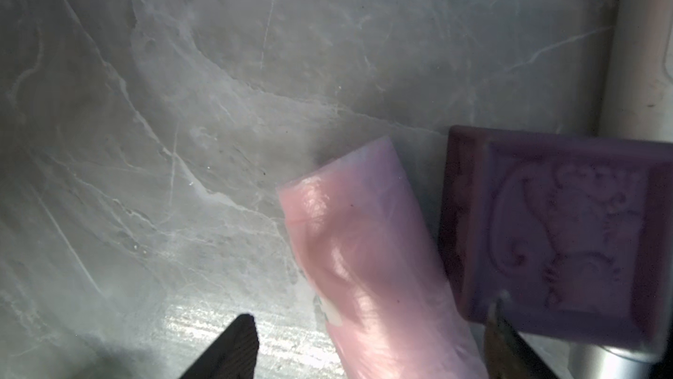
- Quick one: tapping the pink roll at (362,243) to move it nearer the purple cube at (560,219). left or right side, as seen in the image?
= left
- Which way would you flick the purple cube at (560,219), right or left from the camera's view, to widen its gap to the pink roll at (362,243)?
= right
